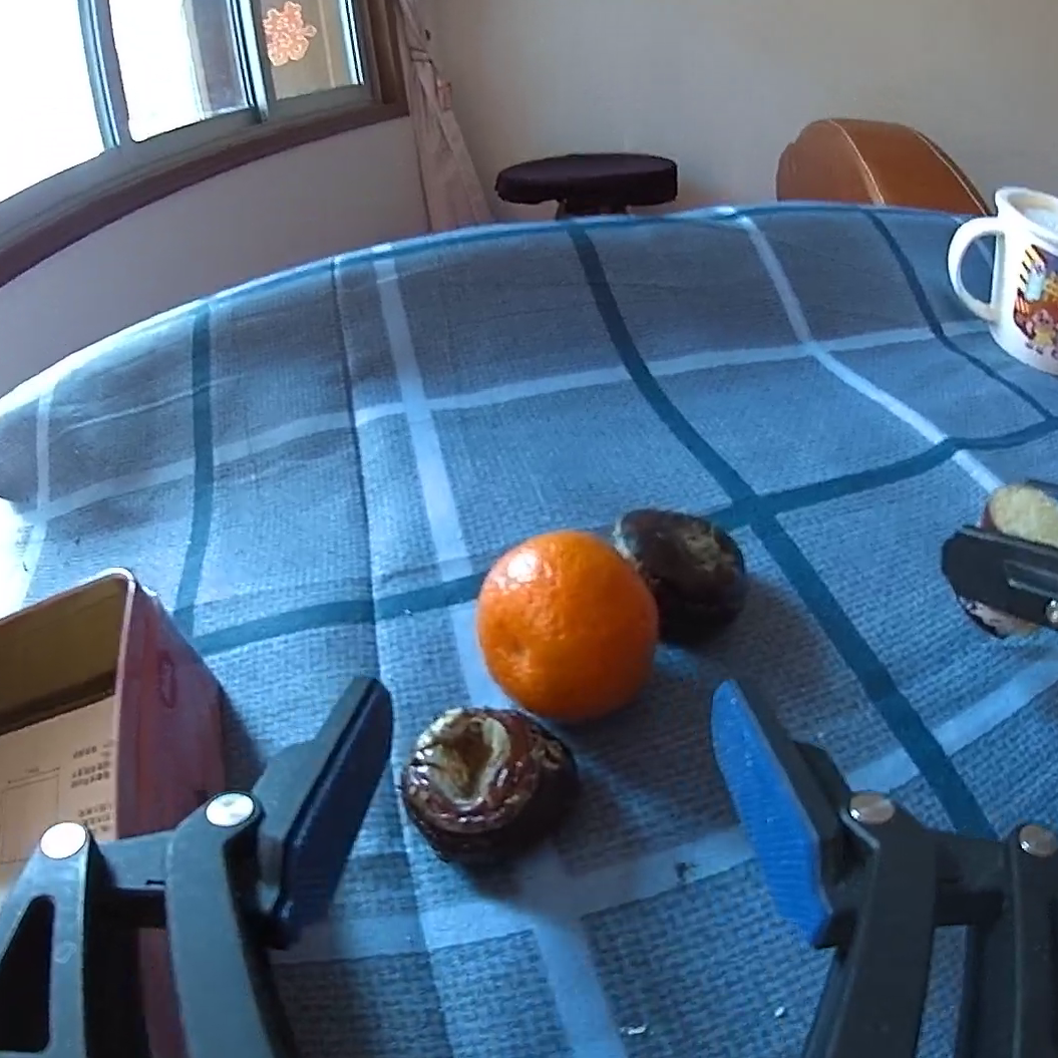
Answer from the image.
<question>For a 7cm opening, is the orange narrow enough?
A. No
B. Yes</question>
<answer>B</answer>
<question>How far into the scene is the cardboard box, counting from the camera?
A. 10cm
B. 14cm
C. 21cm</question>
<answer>B</answer>
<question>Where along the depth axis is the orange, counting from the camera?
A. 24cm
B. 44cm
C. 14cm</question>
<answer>C</answer>
